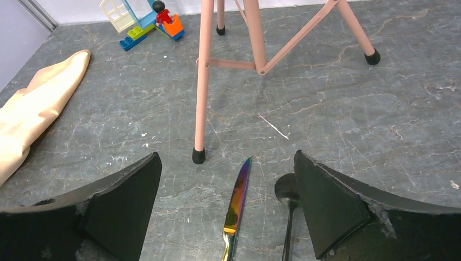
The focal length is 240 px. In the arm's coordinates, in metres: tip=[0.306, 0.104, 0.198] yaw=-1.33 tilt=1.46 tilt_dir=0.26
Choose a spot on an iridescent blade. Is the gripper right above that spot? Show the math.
Iridescent blade: pixel (237, 198)
Going straight down, the gripper lands at: (262, 220)
Offset right in the picture ≈ -0.032 m
Offset up in the picture ≈ 0.030 m
Picture right, in the arm's axes = (cos(yaw), sin(yaw)) = (cos(-1.33), sin(-1.33)) = (0.238, -0.971)
Picture up, in the arm's axes = (-sin(yaw), cos(yaw)) = (0.971, 0.238)
Move = offset right · picture right + offset up · picture up = -0.032 · (0.238, -0.971) + 0.030 · (0.971, 0.238) = (0.022, 0.038) m
Target = tip + move = (0.306, 0.104) + (0.022, 0.038) = (0.328, 0.142) m
Length of the move = √(0.022² + 0.038²) = 0.044 m
Lined up (within 0.02 m)? 0.044 ≥ 0.02, so no
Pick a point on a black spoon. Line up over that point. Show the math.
Black spoon: pixel (285, 188)
Going straight down, the gripper lands at: (262, 220)
Offset right in the picture ≈ 0.035 m
Offset up in the picture ≈ 0.037 m
Picture right, in the arm's axes = (cos(yaw), sin(yaw)) = (cos(-1.33), sin(-1.33)) = (0.238, -0.971)
Picture up, in the arm's axes = (-sin(yaw), cos(yaw)) = (0.971, 0.238)
Move = offset right · picture right + offset up · picture up = 0.035 · (0.238, -0.971) + 0.037 · (0.971, 0.238) = (0.044, -0.025) m
Target = tip + move = (0.306, 0.104) + (0.044, -0.025) = (0.350, 0.079) m
Length of the move = √(0.044² + (-0.025)²) = 0.051 m
Already lined up (within 0.02 m)? 0.051 ≥ 0.02, so no
